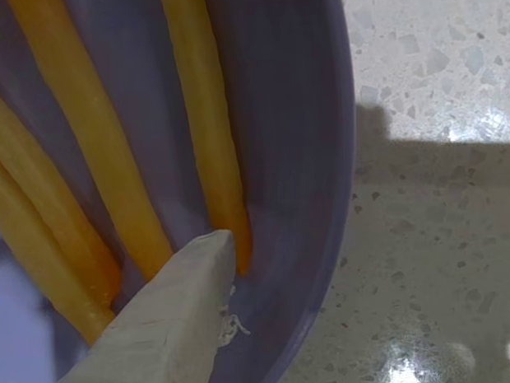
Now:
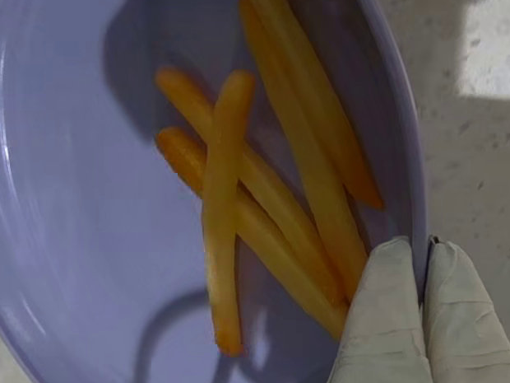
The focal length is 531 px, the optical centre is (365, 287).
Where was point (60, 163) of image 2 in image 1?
out of view
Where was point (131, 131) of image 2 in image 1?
out of view
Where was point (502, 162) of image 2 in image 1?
[369, 231]
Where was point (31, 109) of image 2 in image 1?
out of view
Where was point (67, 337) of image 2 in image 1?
out of view
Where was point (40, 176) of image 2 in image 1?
out of view
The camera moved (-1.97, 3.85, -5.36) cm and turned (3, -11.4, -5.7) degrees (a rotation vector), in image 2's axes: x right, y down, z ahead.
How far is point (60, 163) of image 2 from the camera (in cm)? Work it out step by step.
Match in image 1: out of view, so can't triangulate
Depth by eye ≈ 20.3 cm
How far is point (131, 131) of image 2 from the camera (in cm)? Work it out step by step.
Match in image 1: out of view, so can't triangulate
Depth by eye ≈ 20.2 cm
